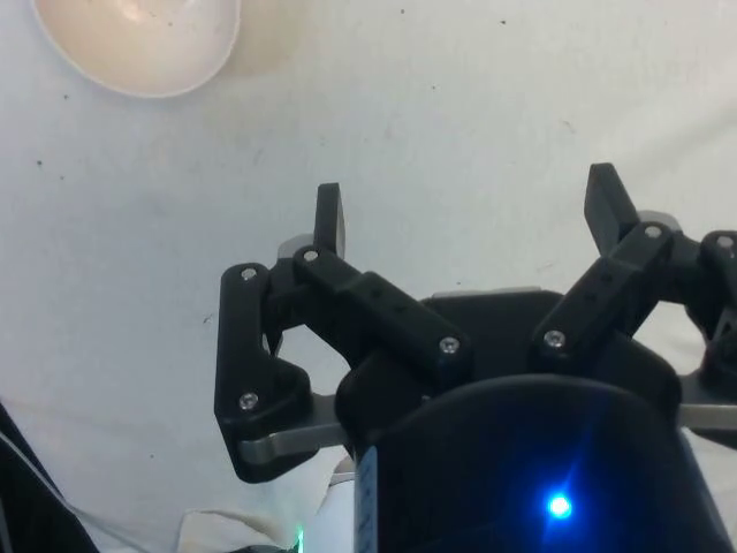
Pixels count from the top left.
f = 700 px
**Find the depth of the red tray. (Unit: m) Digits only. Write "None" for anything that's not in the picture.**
None

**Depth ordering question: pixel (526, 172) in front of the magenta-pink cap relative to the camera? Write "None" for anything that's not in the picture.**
None

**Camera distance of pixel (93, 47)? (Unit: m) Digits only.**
0.436

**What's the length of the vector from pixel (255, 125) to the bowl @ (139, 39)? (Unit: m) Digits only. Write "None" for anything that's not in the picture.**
0.095

